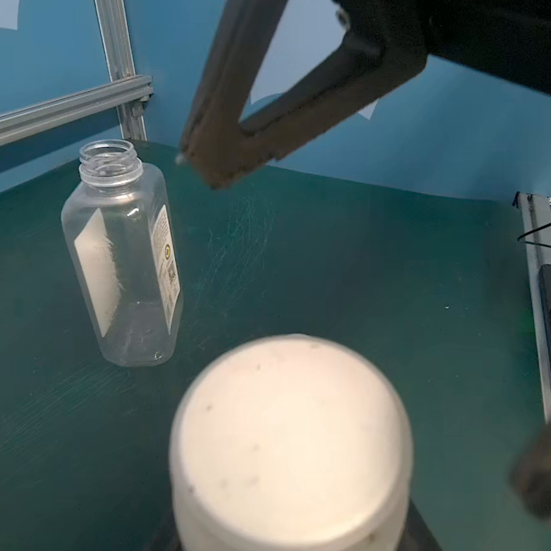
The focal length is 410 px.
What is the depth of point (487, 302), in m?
0.41
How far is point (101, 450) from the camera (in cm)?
27.3
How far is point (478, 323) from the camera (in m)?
0.39
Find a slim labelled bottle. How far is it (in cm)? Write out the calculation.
Position in the image: (117, 228)
Edges: (104, 141), (138, 365)
Span in the image = √((138 − 104)² + (365 − 141)²) = 227 px
Real span ≈ 16.0 cm
Depth = focal length × real span ÷ span in the image = 410 × 16.0 ÷ 227 = 28.9 cm
